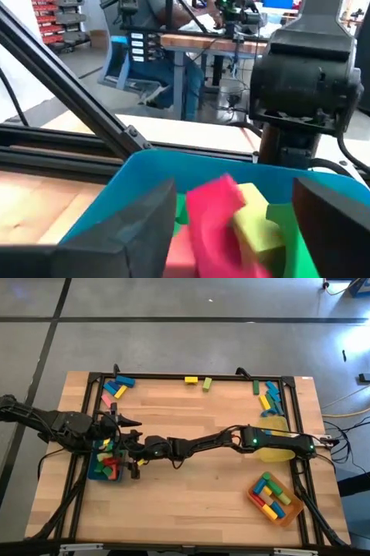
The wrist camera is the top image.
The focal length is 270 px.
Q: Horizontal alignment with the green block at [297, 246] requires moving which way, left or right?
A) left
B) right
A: B)
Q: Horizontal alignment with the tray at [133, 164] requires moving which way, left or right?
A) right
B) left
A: B)
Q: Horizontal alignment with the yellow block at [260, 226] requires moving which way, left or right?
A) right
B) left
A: A)
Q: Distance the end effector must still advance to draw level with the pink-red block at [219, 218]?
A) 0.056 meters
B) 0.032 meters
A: B)
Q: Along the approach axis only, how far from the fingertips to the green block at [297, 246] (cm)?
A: 0.7 centimeters
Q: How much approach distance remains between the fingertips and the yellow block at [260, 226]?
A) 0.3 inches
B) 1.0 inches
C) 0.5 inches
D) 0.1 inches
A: B)
